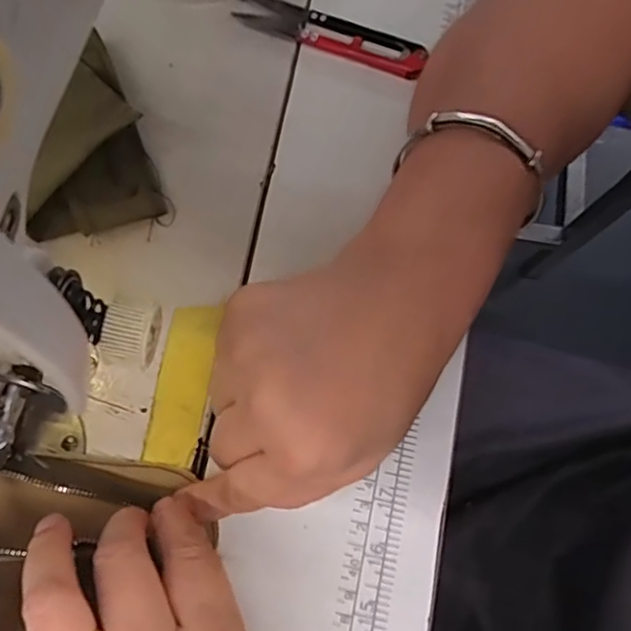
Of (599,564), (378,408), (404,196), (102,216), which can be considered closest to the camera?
(378,408)

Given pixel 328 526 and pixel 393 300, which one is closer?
pixel 393 300

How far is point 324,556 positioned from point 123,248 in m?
0.18

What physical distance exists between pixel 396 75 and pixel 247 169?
9.8cm

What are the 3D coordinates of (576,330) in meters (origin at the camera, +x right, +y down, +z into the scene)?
(0.473, 0.037, 1.180)

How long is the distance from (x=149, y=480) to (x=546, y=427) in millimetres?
301

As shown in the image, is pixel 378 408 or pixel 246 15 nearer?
pixel 378 408

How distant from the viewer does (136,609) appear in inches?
6.57

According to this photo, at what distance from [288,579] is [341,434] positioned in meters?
0.09

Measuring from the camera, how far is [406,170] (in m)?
0.27

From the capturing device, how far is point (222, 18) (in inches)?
13.49

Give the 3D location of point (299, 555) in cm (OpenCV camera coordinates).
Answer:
(-0.7, 10.8, 25.4)

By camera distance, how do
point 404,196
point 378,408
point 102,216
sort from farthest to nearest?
1. point 102,216
2. point 404,196
3. point 378,408

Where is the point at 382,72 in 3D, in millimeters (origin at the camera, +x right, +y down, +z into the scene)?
(33, -129, 343)

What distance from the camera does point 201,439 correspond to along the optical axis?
263 mm

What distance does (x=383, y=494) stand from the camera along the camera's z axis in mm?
268

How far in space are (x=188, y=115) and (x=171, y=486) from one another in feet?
0.64

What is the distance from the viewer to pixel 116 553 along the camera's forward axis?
18.3 cm

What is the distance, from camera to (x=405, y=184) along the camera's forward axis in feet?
0.86

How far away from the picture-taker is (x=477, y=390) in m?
0.45

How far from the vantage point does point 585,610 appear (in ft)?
1.12

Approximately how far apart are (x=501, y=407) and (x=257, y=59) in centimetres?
28.6

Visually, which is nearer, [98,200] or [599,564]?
[98,200]
